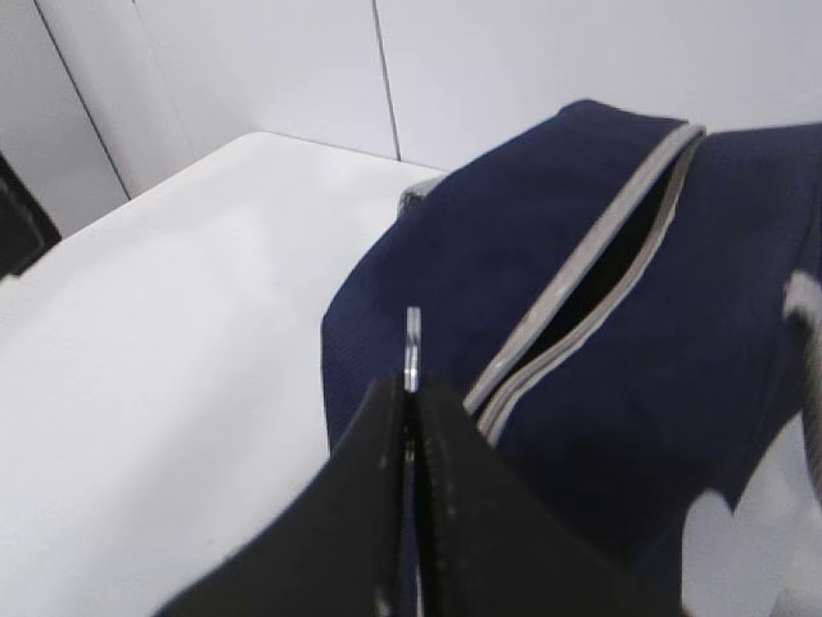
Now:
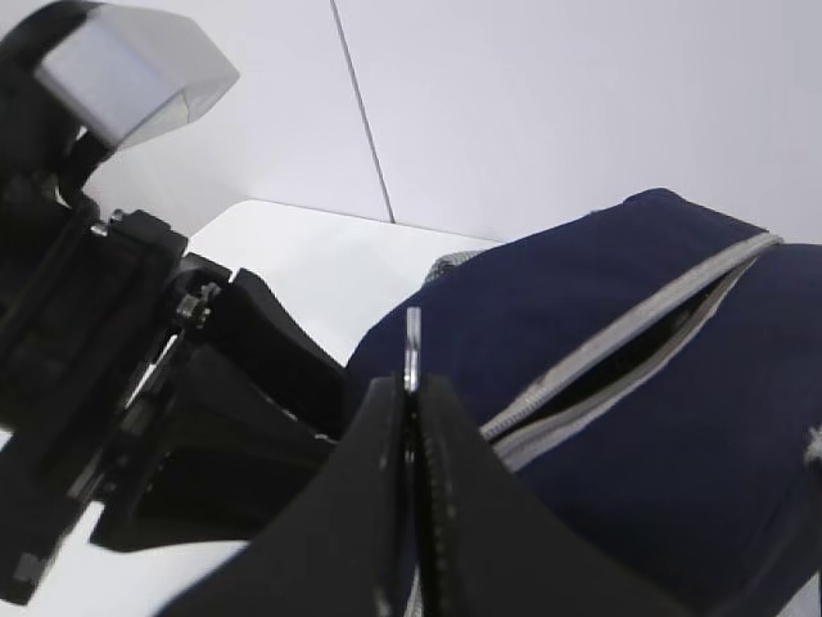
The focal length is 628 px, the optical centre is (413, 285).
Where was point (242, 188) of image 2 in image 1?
[251, 118]
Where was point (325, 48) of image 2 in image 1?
out of view
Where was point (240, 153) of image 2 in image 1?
[254, 81]
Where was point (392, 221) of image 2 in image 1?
[398, 159]
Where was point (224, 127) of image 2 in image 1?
[239, 53]
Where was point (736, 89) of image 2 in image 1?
[743, 32]
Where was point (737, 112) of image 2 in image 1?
[742, 56]
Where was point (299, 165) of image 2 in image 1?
[311, 96]
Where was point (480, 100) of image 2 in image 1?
[495, 35]
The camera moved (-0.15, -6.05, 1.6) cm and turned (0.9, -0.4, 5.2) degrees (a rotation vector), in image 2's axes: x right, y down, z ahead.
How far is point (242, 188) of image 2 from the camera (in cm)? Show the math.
Match in image 1: (251, 118)
Lens distortion: small
Without the rotation = (251, 118) rotated by (-0.9, 0.4, -5.2) degrees = (242, 144)
Parallax in y = 144 − 188 = -44 px
Pixels from centre = 144 − 285 = -141 px
Depth = (focal length × move down − pixels from centre × move ahead) ÷ parallax = (628 × (-6.05) − (-141) × 1.6) ÷ (-44) = (-3799.4 − (-225.6)) ÷ (-44) = -3573.8 ÷ (-44) = 81.2 cm
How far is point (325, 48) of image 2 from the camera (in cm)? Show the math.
Match in image 1: out of view, so can't triangulate
Depth by eye ≈ 62.1 cm
